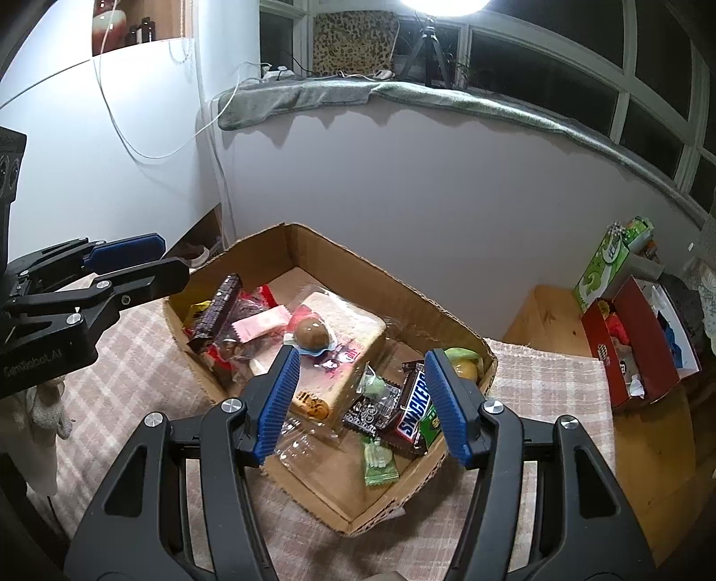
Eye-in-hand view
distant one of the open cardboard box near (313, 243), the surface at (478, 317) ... the surface at (478, 317)
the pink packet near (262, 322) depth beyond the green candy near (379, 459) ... 42 millimeters
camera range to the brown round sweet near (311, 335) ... 202 millimeters
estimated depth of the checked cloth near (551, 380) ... 224 millimeters
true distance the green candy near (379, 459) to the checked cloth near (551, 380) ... 195 millimeters
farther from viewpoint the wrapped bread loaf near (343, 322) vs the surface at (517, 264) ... the surface at (517, 264)
